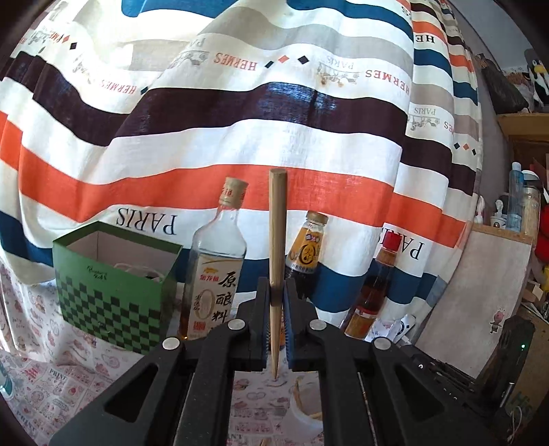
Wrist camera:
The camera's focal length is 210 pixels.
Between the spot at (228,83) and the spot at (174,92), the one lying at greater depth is the spot at (228,83).
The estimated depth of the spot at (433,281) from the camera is 375 mm.
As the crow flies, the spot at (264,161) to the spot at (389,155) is 183 mm.
